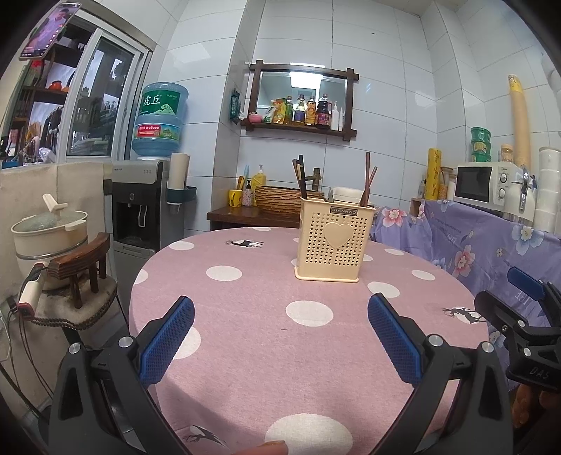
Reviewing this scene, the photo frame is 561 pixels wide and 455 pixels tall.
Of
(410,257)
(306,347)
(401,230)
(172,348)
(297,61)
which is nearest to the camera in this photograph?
(172,348)

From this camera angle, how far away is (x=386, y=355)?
0.688ft

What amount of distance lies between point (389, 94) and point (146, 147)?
1.609 m

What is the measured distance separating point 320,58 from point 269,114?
641 mm

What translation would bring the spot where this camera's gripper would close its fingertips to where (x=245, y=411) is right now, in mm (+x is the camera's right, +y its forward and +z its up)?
(-30, 5, -116)

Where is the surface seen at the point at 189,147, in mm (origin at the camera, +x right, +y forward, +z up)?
(-493, 1018, 472)

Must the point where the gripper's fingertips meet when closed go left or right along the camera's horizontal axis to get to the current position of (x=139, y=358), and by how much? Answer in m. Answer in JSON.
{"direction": "left", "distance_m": 0.053}

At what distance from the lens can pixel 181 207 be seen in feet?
3.464

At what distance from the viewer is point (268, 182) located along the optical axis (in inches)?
56.17

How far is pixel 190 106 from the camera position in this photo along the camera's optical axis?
0.959 metres

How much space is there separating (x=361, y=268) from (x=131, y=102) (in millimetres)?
1360

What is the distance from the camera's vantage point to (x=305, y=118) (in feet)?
4.034

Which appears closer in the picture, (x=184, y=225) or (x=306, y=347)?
(x=306, y=347)

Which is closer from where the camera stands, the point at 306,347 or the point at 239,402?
the point at 239,402

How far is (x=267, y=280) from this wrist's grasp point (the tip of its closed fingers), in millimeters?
272

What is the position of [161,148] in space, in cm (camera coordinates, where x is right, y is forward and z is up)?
(-57.4, 85.2, 41.3)

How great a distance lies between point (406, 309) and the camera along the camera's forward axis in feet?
1.032

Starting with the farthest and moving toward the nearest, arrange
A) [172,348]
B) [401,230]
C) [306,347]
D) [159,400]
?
1. [401,230]
2. [306,347]
3. [159,400]
4. [172,348]

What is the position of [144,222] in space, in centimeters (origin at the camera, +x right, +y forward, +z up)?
(-63.8, 85.9, 6.0)

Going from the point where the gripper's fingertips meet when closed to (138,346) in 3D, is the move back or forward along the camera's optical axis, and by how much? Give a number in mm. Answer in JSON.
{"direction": "back", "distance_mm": 68}

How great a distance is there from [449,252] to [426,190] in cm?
51.1

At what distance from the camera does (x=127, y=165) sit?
0.771m

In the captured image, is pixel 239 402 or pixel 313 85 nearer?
pixel 239 402

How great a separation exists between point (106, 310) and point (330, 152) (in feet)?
4.747

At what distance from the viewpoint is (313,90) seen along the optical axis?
4.111 ft

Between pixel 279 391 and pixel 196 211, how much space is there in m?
1.079

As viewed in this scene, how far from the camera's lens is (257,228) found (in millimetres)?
795
